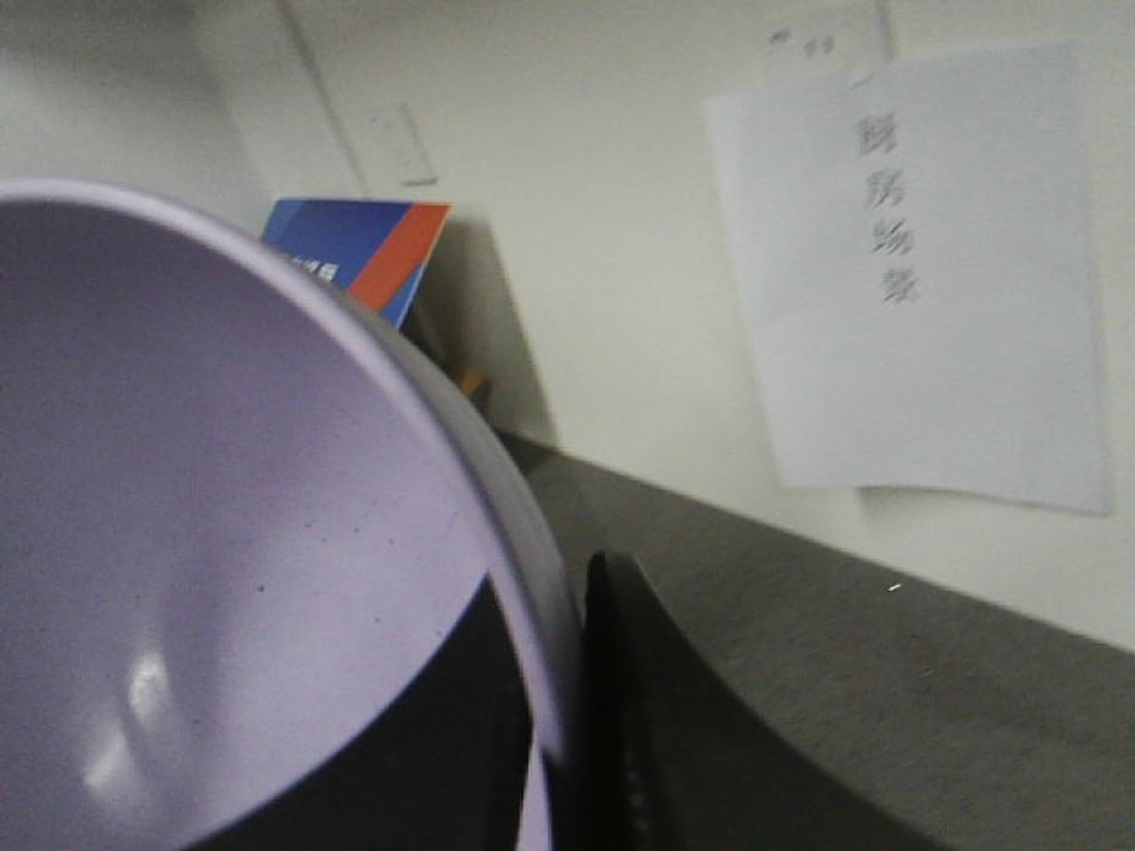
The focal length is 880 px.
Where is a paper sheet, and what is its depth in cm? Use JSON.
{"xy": [921, 266], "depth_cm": 55.8}
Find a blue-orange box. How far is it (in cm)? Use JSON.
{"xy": [357, 256], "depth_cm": 102.6}
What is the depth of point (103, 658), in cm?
16.8
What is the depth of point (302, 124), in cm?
106.4
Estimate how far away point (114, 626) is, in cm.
16.9
